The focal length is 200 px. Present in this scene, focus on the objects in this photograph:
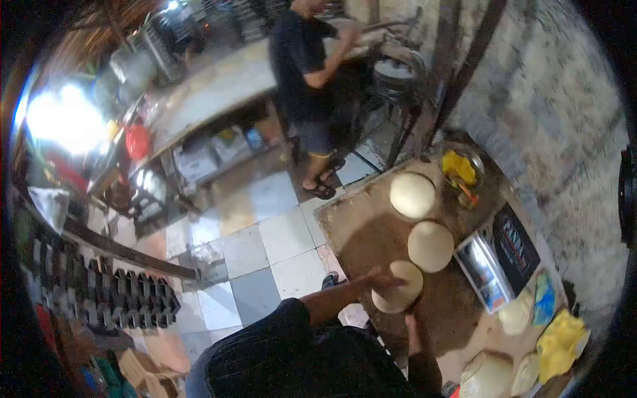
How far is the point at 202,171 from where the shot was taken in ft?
5.049

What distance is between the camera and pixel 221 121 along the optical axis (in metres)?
1.335

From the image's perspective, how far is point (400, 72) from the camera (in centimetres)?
106.2

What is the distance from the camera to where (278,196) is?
168.0 cm

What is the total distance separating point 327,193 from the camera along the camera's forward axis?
167.3 centimetres

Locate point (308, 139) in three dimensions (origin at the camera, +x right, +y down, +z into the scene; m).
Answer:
(-0.136, -0.475, 1.652)

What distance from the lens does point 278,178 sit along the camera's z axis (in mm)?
1740

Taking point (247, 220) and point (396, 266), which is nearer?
point (396, 266)

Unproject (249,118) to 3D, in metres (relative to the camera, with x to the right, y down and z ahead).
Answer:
(-0.593, -0.610, 1.452)

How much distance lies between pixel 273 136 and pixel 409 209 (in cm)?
127.2

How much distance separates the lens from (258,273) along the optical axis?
146.3 cm

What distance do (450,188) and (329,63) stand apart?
27.10 inches

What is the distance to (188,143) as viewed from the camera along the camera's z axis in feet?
4.469

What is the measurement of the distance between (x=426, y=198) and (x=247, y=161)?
1.439 meters

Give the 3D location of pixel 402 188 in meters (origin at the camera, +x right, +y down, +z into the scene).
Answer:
(0.304, -0.031, 0.754)

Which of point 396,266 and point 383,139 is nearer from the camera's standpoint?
point 396,266

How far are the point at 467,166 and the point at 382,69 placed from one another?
0.888 meters

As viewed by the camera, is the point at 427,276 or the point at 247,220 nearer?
the point at 427,276

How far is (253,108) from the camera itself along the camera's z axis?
54.94 inches

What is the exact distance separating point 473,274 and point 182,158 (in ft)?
6.564

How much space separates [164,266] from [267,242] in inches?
47.27
